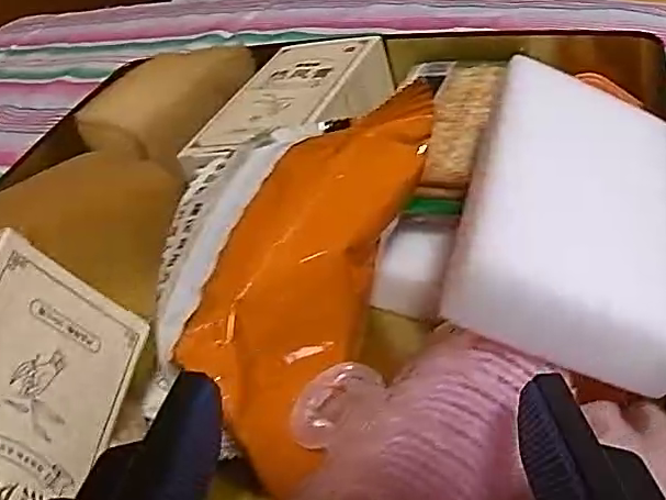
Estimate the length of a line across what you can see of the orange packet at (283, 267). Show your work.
Actual size ≈ 4.1 cm
Endpoints: (225, 245), (368, 301)
Apparent size = √((368 − 225)² + (301 − 245)²) = 154 px
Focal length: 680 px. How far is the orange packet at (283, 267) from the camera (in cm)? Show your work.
Distance from the camera = focal length × actual size ÷ apparent size = 680 × 4.1 ÷ 154 = 18.1 cm
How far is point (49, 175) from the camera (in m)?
0.26
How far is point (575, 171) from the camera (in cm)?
16.1
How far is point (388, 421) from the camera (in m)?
0.15
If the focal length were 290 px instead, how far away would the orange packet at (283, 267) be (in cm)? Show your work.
Distance from the camera = focal length × actual size ÷ apparent size = 290 × 4.1 ÷ 154 = 7.7 cm
